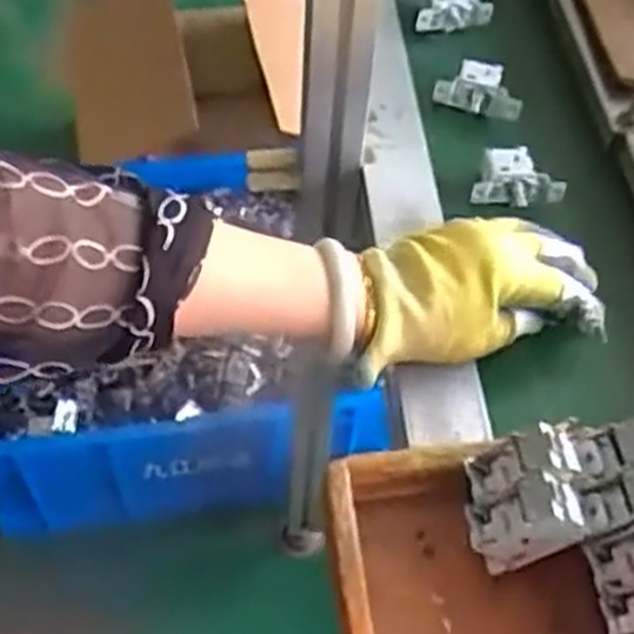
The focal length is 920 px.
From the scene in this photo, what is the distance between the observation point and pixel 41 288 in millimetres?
434

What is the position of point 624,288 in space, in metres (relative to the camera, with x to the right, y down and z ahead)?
(0.227, -0.021, 0.665)

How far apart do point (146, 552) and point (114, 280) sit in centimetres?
84.4

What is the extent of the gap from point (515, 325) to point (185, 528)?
2.559 feet

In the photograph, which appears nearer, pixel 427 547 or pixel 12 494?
pixel 427 547

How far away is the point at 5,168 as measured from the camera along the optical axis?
0.417 m

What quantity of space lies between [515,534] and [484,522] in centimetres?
1.9

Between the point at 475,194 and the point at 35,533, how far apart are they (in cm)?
81.8

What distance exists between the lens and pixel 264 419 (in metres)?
1.071

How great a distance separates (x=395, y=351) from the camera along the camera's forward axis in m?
0.505

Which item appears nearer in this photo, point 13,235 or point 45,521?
point 13,235

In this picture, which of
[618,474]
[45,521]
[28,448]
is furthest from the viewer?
[45,521]

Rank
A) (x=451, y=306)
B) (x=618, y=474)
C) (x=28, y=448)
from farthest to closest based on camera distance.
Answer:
(x=28, y=448) > (x=451, y=306) > (x=618, y=474)

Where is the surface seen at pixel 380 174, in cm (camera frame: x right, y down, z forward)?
(4.4, -9.9, 63.5)

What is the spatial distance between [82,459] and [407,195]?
63.7cm

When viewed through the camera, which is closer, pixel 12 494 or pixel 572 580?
pixel 572 580

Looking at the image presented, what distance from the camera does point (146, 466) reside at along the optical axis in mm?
1140

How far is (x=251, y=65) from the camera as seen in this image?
1501mm

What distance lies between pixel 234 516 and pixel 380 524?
31.56 inches

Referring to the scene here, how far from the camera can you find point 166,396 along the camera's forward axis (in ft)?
3.701

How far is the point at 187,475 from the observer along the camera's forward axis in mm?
1157

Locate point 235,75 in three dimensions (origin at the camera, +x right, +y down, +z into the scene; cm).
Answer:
(-13.7, -40.8, 154.9)

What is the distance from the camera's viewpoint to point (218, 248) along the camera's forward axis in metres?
0.468
